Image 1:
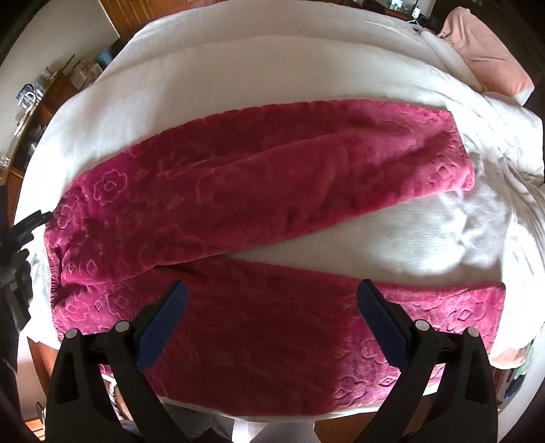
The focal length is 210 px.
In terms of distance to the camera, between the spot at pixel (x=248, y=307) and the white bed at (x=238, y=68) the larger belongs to the white bed at (x=238, y=68).
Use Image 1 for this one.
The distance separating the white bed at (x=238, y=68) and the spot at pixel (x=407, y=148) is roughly 12.2 inches.
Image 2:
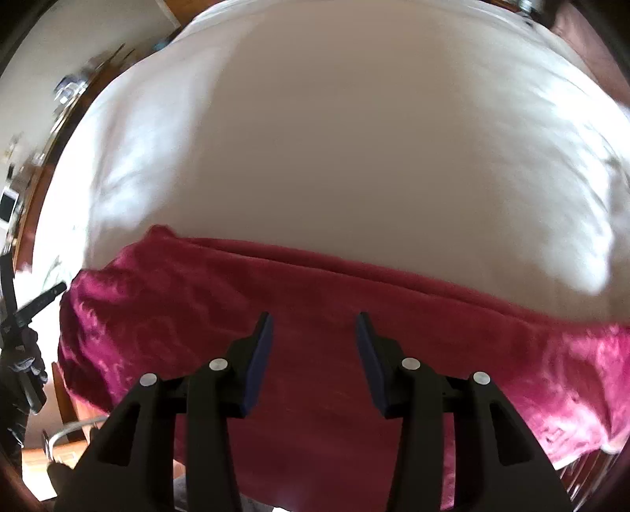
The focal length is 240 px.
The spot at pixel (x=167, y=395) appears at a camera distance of 2.8 inches.
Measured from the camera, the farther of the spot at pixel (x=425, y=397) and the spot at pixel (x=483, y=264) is the spot at pixel (x=483, y=264).
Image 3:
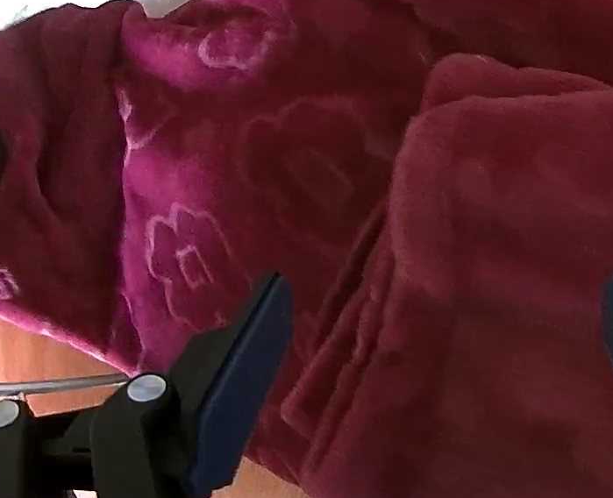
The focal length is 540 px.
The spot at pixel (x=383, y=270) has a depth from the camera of 7.9 inches.
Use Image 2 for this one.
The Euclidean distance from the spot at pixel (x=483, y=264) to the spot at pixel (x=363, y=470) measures 7.4 inches.
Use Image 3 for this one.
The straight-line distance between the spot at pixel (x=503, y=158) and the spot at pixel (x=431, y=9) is 2.9 inches.
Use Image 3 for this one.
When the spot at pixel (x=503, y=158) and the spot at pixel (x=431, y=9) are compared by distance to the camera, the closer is the spot at pixel (x=503, y=158).
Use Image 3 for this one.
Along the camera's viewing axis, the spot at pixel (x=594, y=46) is 6.3 inches out.
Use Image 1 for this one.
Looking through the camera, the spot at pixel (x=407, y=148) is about 10.4 inches away.
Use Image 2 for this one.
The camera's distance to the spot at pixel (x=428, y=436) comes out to 2.0 inches.
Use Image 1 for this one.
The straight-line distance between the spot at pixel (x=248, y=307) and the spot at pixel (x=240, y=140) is 8.8 inches.
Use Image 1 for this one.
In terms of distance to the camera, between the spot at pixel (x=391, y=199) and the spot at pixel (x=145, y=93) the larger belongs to the spot at pixel (x=145, y=93).
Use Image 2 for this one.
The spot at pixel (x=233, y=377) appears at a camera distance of 3.3 inches.
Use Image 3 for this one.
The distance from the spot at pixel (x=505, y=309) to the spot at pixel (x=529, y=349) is 0.6 inches.
